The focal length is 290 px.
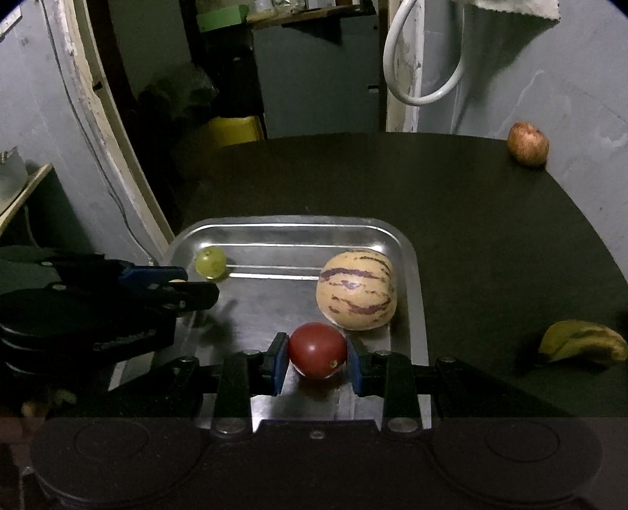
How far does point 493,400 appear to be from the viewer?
62mm

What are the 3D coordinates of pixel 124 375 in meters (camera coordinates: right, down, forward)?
(-0.135, 0.073, 0.164)

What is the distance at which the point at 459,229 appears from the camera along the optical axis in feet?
0.823

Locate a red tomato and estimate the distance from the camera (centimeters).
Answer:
[318, 350], 13.1 centimeters

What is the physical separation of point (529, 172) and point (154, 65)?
1.837 metres

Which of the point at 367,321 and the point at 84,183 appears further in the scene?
the point at 84,183

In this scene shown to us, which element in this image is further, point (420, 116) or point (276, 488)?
point (420, 116)

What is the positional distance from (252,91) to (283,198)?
4.439ft

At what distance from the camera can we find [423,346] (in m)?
0.169

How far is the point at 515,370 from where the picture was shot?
0.539ft

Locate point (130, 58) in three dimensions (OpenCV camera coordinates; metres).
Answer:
(-1.035, -1.172, 1.046)

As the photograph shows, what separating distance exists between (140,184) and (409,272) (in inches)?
31.74

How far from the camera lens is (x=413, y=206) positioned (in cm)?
27.3

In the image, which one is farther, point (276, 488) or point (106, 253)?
point (106, 253)

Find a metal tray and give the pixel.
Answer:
(415,283)

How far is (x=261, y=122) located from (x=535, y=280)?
5.190 ft

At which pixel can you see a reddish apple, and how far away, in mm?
(527, 144), 290 mm

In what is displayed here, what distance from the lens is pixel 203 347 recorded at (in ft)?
0.641

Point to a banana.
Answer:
(585, 341)

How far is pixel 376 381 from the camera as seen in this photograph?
10.0 centimetres

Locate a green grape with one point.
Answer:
(210,263)

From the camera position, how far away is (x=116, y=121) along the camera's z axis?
1.823 feet
